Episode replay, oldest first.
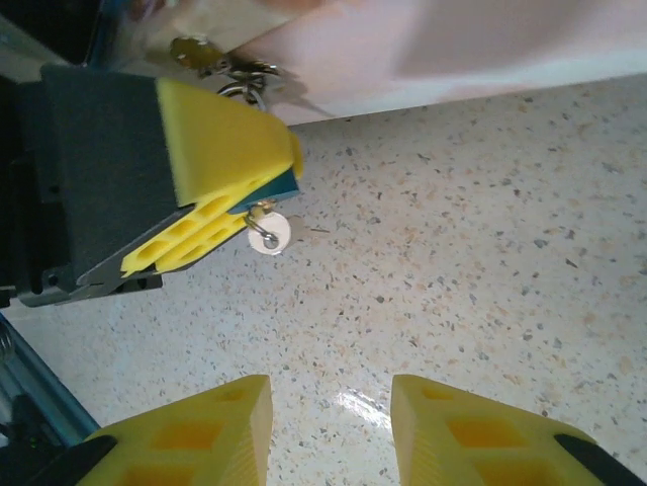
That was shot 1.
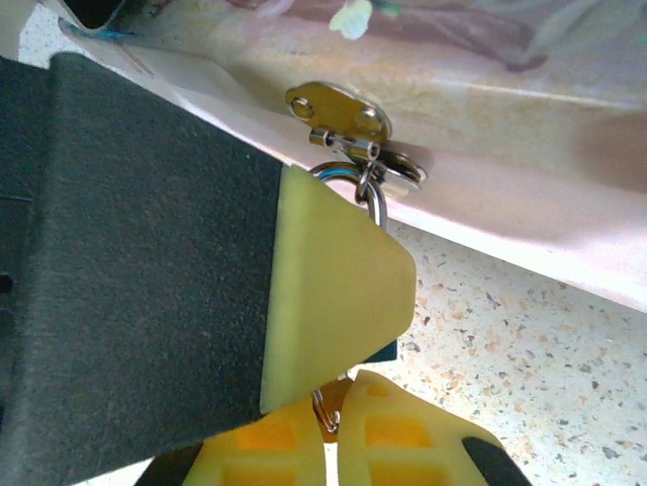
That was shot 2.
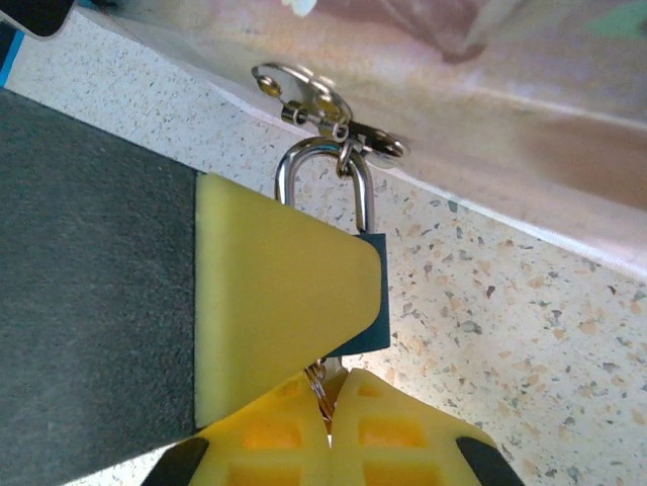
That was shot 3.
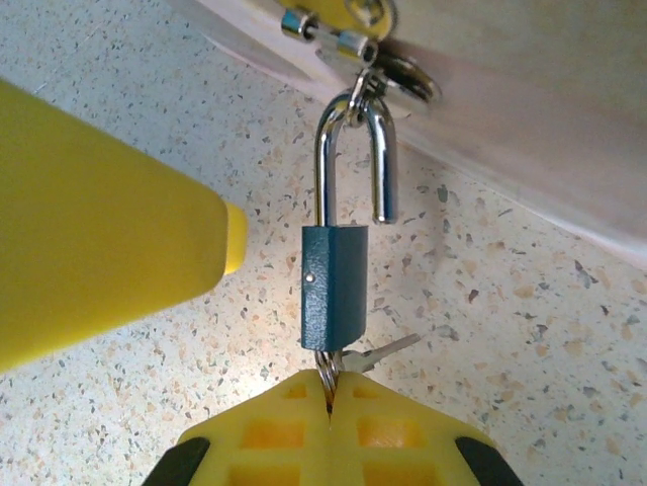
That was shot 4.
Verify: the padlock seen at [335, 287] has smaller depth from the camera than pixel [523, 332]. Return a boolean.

True

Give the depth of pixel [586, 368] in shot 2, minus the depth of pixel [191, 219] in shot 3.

82 millimeters.

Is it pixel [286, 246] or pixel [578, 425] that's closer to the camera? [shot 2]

Pixel [286, 246].

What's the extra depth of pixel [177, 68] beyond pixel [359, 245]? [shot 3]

164 millimeters.

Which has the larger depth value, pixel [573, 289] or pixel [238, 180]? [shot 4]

Pixel [238, 180].

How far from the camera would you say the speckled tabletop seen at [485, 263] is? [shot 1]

156 millimeters.

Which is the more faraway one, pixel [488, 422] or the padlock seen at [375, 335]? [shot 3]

Pixel [488, 422].

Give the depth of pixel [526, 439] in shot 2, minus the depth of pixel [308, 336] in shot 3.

74 millimeters.

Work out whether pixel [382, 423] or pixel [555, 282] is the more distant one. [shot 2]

Pixel [555, 282].

